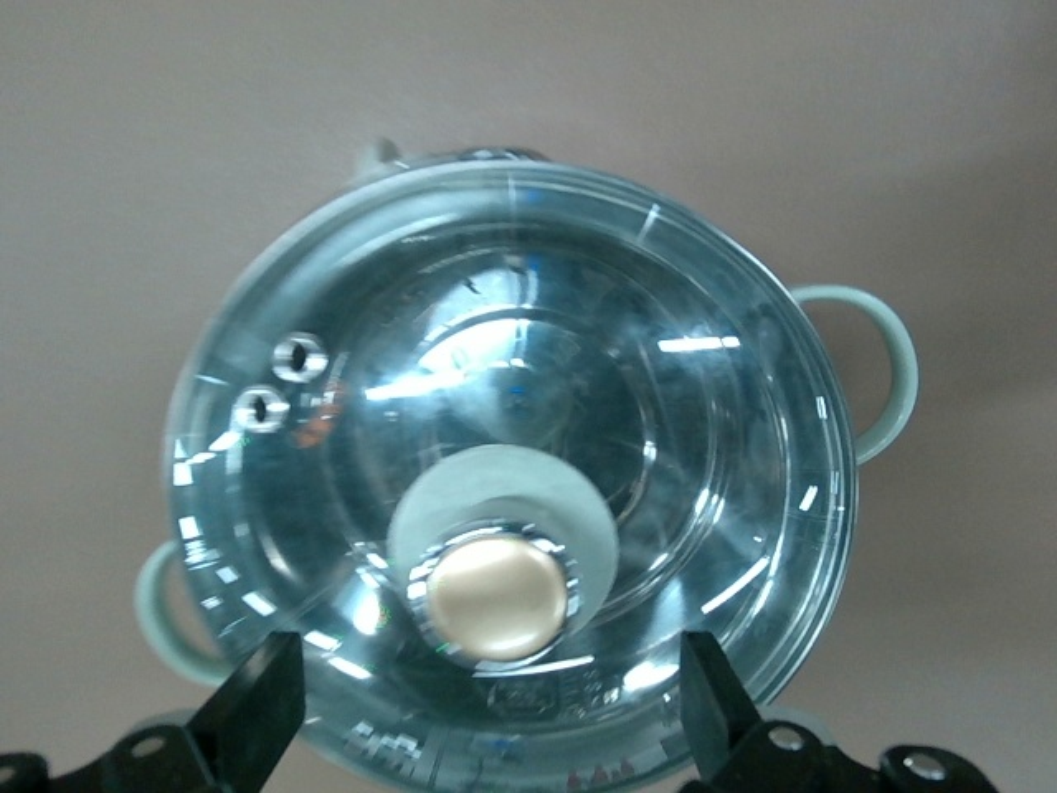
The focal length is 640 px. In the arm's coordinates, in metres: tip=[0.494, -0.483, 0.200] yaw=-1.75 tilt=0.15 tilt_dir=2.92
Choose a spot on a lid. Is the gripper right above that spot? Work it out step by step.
Lid: at (639, 463)
Where the gripper would land: (495, 628)
Offset right in the image ≈ 0.055 m
Offset up in the image ≈ 0.008 m
Image right, in the arm's axes = (cos(yaw), sin(yaw)) = (cos(-1.75), sin(-1.75)) = (-0.178, -0.984)
Image up, in the arm's axes = (-sin(yaw), cos(yaw)) = (0.984, -0.178)
Move = offset right * image right + offset up * image up = 0.055 * (-0.178, -0.984) + 0.008 * (0.984, -0.178) = (-0.002, -0.056) m
Goal = tip + move = (0.494, -0.483) + (-0.002, -0.056) = (0.492, -0.539) m
Distance to move = sqrt((-0.002)^2 + (-0.056)^2) = 0.056 m
Lined up (within 0.02 m)? 0.056 >= 0.02, so no
